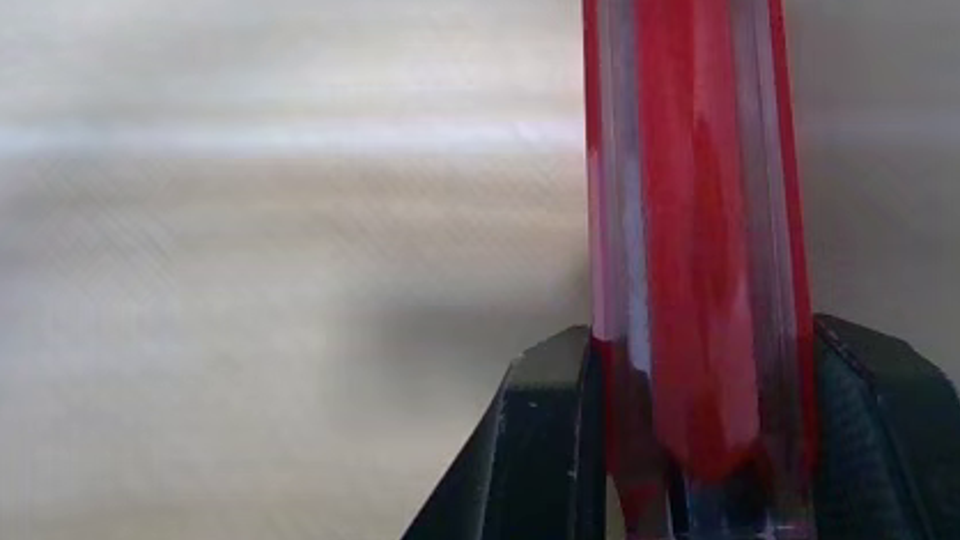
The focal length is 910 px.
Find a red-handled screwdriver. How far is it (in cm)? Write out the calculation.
Pixel: (692, 336)
Edge pixels: (593, 319), (808, 308)
Apparent size = sqrt((808 - 593)^2 + (319 - 308)^2) = 215 px
Actual size: about 2.2 cm
Distance from the camera = focal length * actual size / apparent size = 910 * 2.2 / 215 = 9.3 cm
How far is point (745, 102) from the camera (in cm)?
9.1
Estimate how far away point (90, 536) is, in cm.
11.4
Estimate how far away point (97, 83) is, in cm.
13.0
